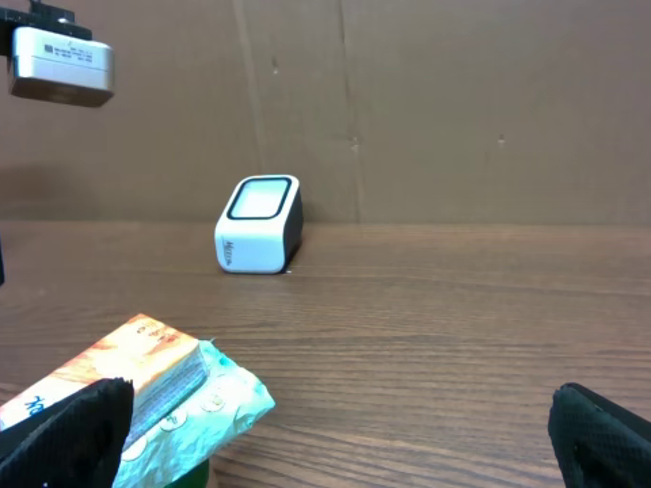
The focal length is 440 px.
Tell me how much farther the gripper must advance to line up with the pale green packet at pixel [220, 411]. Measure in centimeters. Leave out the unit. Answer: 8.9
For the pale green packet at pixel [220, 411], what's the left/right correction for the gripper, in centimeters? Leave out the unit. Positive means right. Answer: -6.0
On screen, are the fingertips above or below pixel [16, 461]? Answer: above
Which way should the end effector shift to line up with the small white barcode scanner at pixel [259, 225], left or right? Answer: left
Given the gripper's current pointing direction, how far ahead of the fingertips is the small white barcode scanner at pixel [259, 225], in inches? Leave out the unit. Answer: 16.1
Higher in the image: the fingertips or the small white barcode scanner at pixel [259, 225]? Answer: the small white barcode scanner at pixel [259, 225]
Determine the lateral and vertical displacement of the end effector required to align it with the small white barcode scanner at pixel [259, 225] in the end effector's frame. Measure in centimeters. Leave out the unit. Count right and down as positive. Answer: [-10.0, 12.7]
